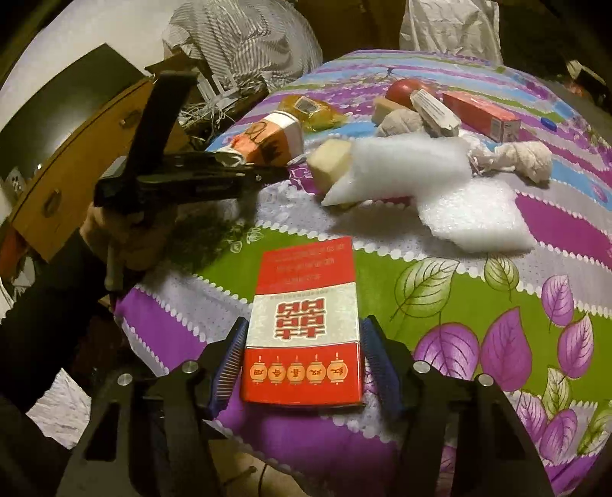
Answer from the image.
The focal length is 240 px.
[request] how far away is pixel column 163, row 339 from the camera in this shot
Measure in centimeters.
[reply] Around 16.7 cm.
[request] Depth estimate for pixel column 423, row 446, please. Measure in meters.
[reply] Around 0.040 m.
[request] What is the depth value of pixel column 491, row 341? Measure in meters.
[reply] Around 0.095 m.
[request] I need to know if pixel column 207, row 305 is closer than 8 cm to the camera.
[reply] No.
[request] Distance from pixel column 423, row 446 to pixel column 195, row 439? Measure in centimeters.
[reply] Around 5.9 cm.
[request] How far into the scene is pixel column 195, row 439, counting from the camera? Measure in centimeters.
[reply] Around 4.3 cm.
